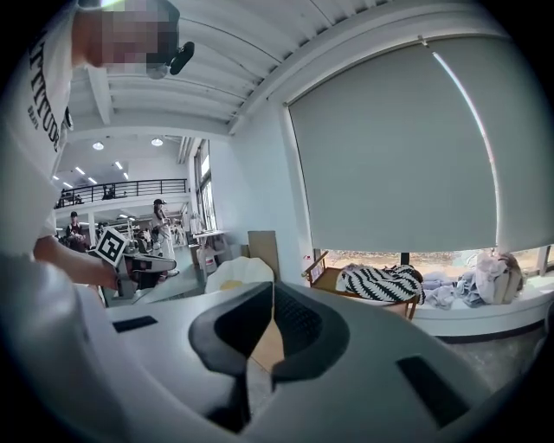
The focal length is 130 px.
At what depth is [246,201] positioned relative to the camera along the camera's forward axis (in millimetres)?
1926

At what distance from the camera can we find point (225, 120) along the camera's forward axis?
183.6 centimetres

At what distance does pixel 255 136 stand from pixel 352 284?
1897 millimetres

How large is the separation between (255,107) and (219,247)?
2231mm

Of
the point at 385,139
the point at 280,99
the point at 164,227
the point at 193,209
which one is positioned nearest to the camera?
the point at 385,139

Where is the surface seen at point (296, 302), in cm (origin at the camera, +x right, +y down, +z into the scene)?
(1.4, 5.5, 7.8)

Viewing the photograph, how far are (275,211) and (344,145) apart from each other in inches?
38.29

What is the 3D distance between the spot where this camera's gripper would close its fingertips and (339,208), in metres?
1.20

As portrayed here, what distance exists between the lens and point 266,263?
1.73 meters

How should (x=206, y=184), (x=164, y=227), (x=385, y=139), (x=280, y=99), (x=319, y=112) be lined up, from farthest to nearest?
(x=206, y=184) > (x=164, y=227) > (x=280, y=99) > (x=319, y=112) > (x=385, y=139)

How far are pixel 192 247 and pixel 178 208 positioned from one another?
15.921 ft

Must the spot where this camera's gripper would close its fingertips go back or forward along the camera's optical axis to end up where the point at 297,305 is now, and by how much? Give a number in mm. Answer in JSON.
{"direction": "back", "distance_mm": 29}

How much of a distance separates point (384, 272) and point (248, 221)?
171.7cm

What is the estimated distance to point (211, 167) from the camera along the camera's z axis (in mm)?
2902

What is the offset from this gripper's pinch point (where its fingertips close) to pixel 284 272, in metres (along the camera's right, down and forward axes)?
(0.120, 0.594, 1.414)

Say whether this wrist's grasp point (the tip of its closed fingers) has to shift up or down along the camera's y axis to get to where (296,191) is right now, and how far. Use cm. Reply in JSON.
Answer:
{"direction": "up", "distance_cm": 34.7}

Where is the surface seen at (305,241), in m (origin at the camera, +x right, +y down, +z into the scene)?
(0.319, 0.233, 1.355)

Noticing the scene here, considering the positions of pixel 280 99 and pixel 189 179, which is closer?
pixel 280 99

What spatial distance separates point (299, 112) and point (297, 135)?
0.978 ft

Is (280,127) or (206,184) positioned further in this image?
(206,184)

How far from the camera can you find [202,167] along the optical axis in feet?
15.63

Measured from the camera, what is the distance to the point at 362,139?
87.1 cm

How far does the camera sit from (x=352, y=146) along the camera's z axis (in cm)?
94.4

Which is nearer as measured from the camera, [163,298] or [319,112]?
[319,112]

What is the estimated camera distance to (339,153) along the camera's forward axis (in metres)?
1.04

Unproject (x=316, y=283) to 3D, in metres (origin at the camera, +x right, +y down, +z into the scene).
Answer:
(0.300, 0.461, 0.868)

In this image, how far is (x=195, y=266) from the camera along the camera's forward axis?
2669mm
